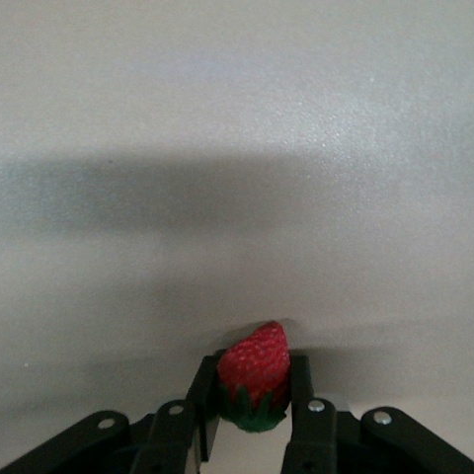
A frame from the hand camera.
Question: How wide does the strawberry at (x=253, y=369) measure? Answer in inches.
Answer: 1.0 in

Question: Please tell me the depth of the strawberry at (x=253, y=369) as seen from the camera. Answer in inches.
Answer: 5.3 in

